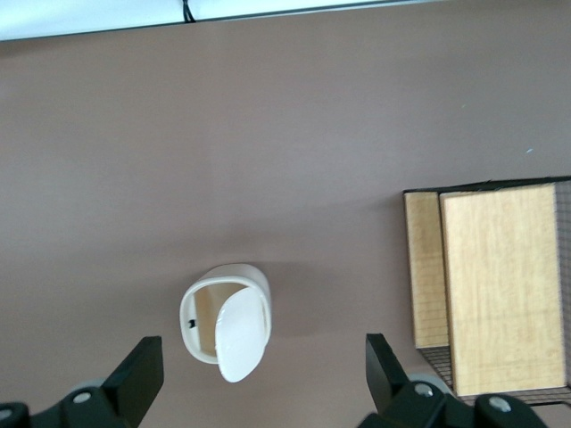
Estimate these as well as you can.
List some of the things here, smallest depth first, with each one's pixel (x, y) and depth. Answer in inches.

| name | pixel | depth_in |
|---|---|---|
| white trash can | [225, 316] | 17.4 |
| light wooden board | [503, 292] | 18.7 |
| light wooden board | [425, 242] | 24.5 |

